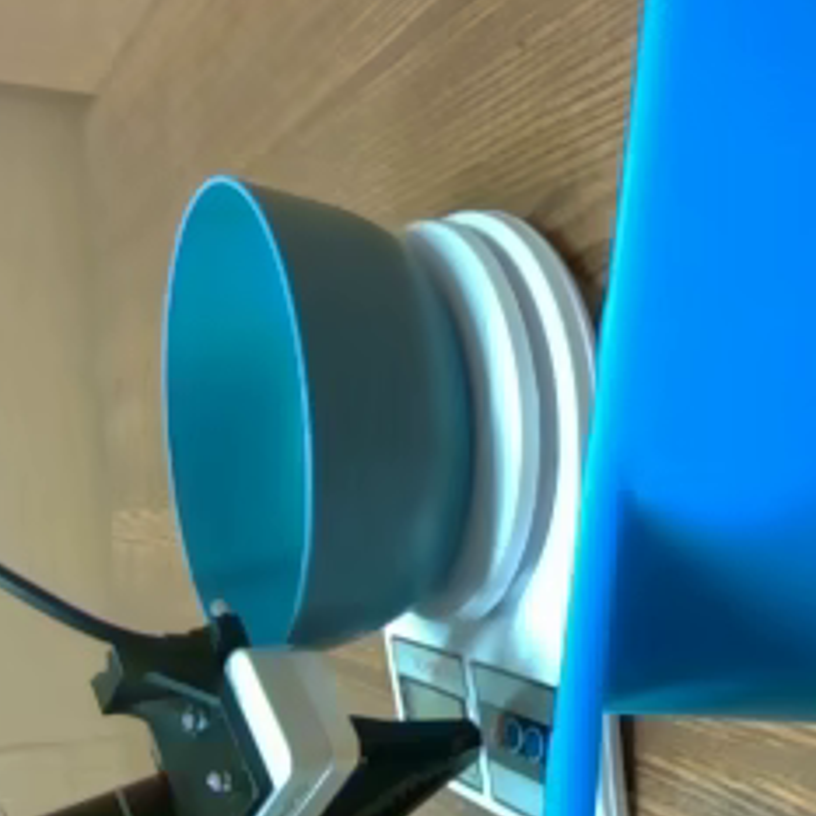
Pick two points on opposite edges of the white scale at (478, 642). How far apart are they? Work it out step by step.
True size ≈ 22.0 cm
Edge pixels: (473, 800), (504, 216)
Size in pixels = √((504 - 473)² + (800 - 216)²) = 585 px
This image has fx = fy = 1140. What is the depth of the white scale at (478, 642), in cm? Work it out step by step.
Depth = focal length · true size / size in pixels = 1140 · 22.0 / 585 = 42.9 cm
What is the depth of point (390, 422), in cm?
32.5
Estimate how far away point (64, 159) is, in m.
1.08
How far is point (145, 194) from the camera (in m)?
0.90
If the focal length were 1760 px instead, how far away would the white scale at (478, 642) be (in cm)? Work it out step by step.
Depth = focal length · true size / size in pixels = 1760 · 22.0 / 585 = 66.2 cm
